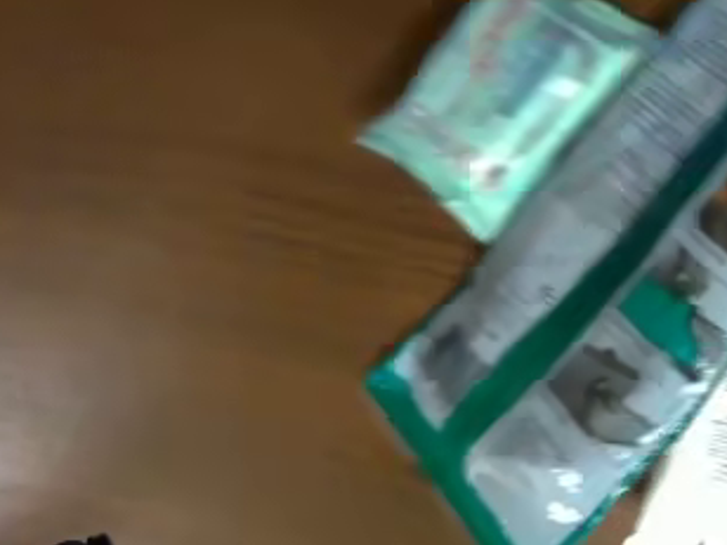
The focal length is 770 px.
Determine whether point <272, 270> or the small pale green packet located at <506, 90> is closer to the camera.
The small pale green packet located at <506, 90>.
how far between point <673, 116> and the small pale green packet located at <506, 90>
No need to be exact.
3 inches.
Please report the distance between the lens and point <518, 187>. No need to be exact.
14 inches.
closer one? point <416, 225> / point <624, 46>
Point <624, 46>.
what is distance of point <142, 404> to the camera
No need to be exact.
18 inches.
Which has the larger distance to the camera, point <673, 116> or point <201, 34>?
Point <201, 34>.
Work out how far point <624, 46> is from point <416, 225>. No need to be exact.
5 inches.
